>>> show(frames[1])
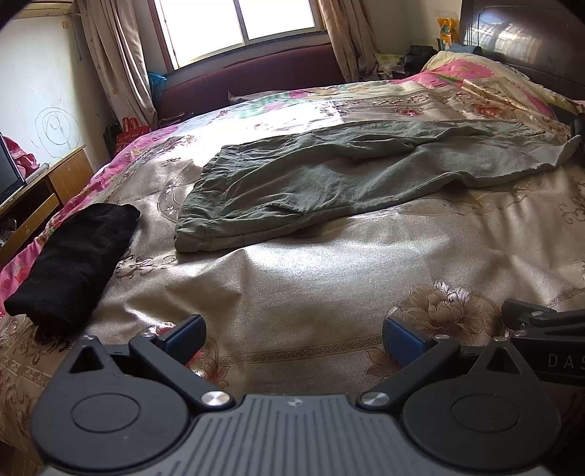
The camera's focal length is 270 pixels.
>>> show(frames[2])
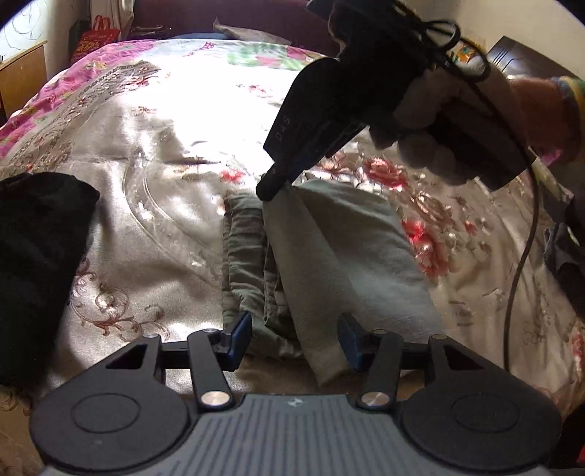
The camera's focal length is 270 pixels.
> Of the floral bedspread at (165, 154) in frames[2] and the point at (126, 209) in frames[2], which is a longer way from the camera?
floral bedspread at (165, 154) in frames[2]
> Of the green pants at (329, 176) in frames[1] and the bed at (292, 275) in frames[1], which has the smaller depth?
bed
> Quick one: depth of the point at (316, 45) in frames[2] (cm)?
159.4
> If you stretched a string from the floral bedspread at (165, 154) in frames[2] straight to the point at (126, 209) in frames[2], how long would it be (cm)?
10.8
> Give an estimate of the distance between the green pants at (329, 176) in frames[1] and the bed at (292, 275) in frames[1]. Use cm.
15.3
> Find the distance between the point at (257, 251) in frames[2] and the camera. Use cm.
25.0
